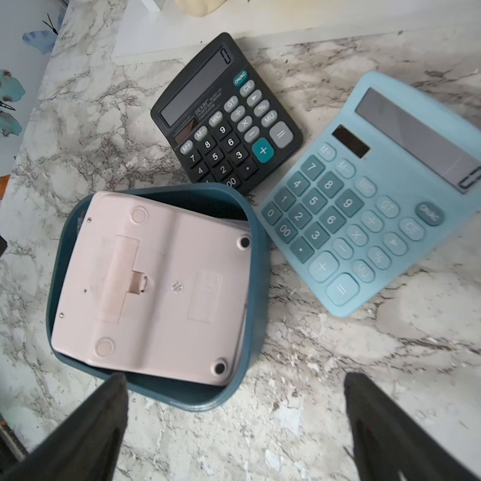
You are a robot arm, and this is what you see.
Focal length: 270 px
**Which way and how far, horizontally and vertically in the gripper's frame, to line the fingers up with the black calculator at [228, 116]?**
left: 0.4 cm, then up: 6.9 cm

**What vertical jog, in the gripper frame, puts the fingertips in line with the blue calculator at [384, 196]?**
up: 2.5 cm

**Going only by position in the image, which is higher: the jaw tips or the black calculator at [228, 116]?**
the black calculator at [228, 116]

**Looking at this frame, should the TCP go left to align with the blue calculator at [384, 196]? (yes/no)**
no

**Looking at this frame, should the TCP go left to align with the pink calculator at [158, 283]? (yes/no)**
yes

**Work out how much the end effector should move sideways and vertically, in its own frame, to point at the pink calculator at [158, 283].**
left: 5.2 cm, then down: 2.5 cm

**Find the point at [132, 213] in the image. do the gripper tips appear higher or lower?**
lower

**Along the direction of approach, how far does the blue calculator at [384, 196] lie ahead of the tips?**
13.0 cm

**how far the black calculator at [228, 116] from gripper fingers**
25.2 cm

